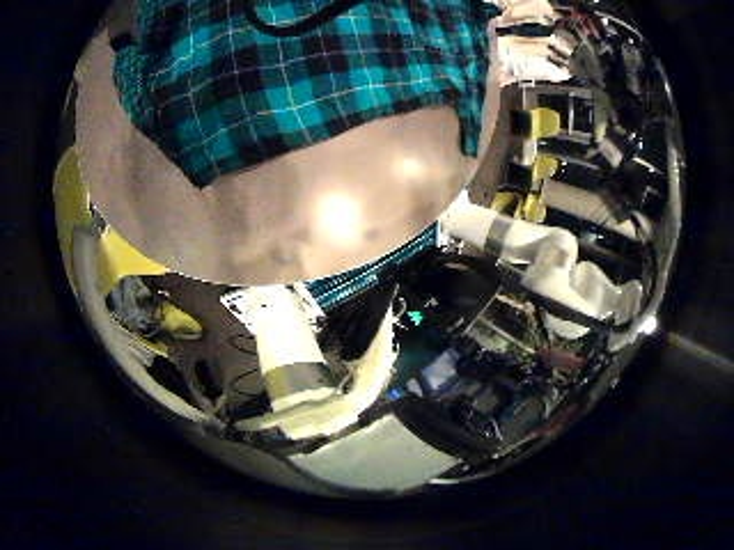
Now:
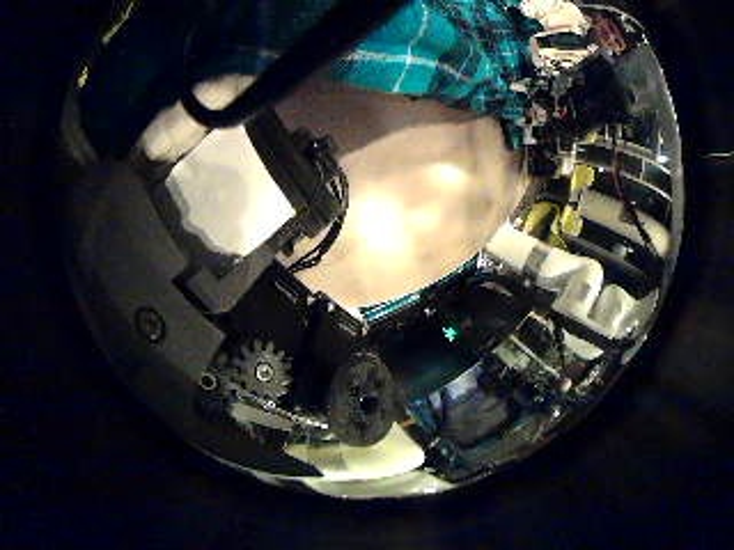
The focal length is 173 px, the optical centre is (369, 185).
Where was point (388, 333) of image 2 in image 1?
[349, 320]
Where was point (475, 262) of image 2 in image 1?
[433, 239]
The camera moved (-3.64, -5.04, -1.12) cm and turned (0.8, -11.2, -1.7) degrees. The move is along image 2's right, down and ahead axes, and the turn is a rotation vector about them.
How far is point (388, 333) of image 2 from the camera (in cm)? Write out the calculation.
In image 1: (349, 320)
Lens distortion: too large to triangulate
Depth ≈ 34.1 cm
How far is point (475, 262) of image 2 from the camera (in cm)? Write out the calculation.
In image 1: (433, 239)
Lens distortion: too large to triangulate
Depth ≈ 39.7 cm
